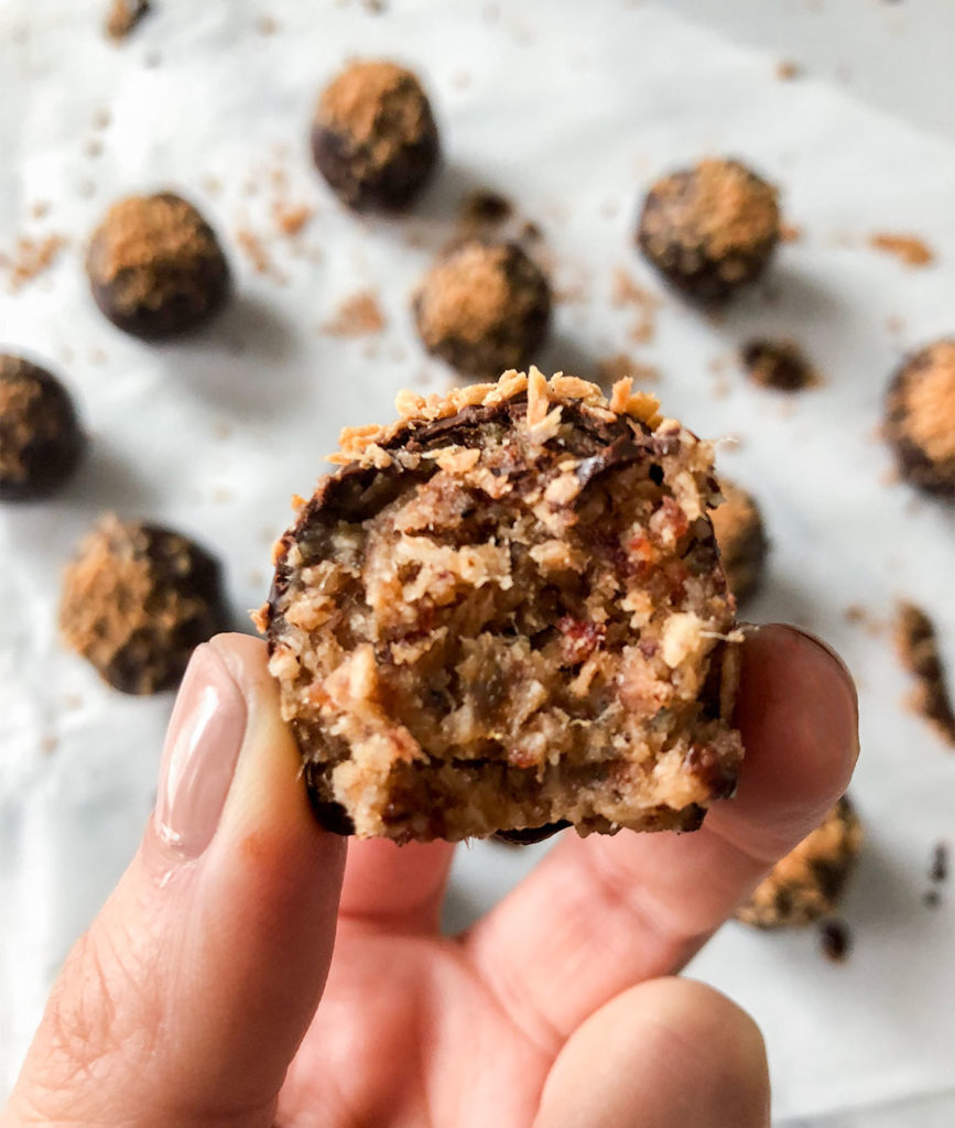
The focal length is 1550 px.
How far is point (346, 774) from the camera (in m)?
0.180
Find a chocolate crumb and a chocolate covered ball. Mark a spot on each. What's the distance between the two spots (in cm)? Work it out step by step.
Chocolate crumb: pixel (778, 365), depth ≈ 29.7 cm
Chocolate covered ball: pixel (139, 603), depth ≈ 26.9 cm
Gap in the image plane ≈ 12.5 cm
Depth gap = 29.7 - 26.9 = 2.8 cm
Straight-line distance = sqrt(gap in the image plane^2 + depth gap^2) = sqrt(12.5^2 + 2.8^2) = 12.8 cm
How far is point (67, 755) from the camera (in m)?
0.286
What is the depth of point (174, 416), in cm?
29.8
